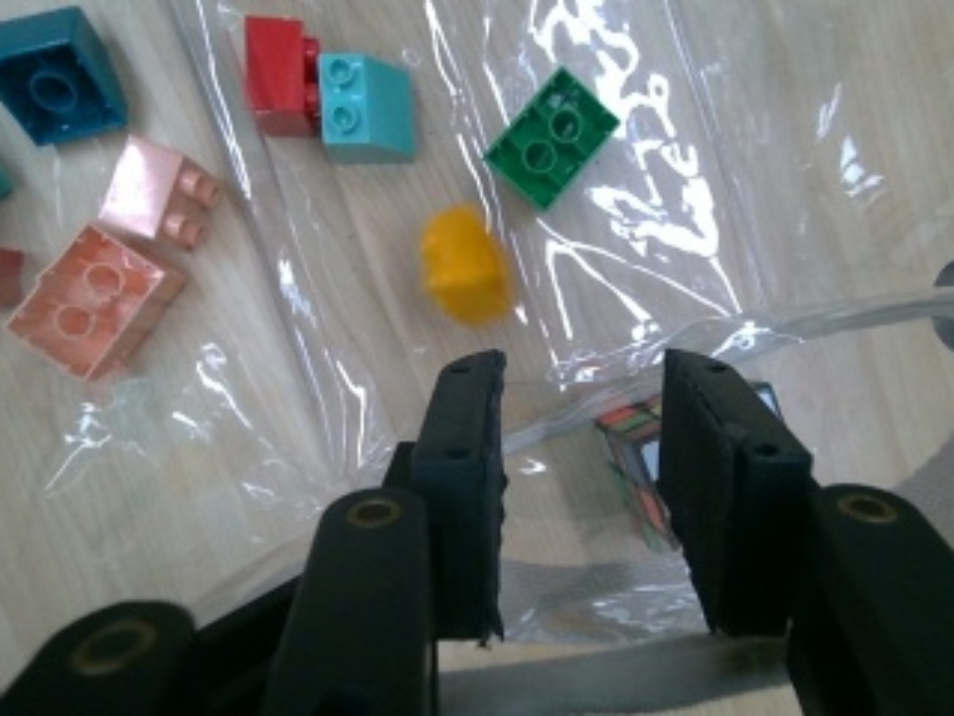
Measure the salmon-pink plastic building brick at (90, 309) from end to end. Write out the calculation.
Actual span: about 4.7 cm
Edges: (55, 359), (135, 248)
Apparent span = sqrt((135 - 55)^2 + (359 - 248)^2) = 137 px
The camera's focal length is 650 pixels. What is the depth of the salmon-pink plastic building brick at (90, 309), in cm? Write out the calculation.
Depth = focal length * actual span / apparent span = 650 * 4.7 / 137 = 22.3 cm
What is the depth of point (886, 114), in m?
0.295
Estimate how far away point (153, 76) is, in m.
0.245
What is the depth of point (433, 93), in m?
0.261
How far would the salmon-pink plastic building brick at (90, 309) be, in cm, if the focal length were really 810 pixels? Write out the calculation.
Depth = focal length * actual span / apparent span = 810 * 4.7 / 137 = 27.8 cm
